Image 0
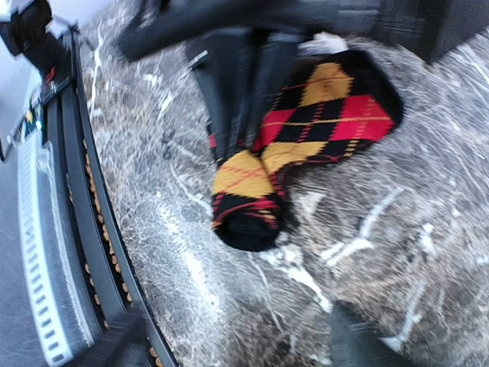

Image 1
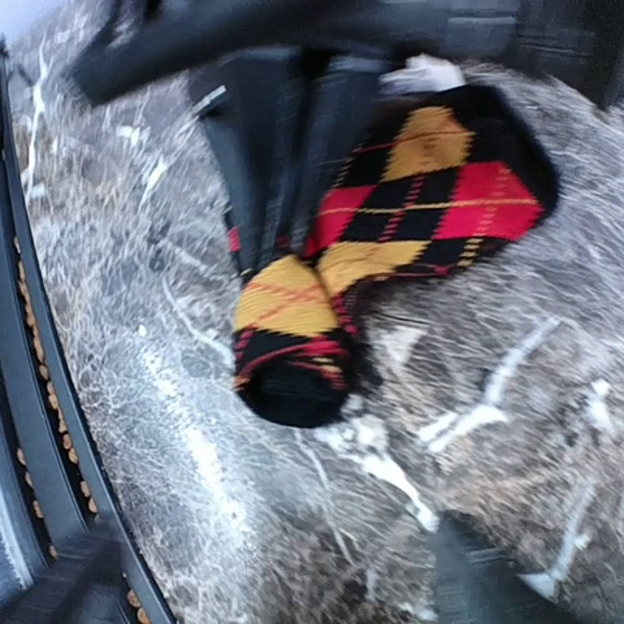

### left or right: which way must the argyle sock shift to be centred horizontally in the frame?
Left

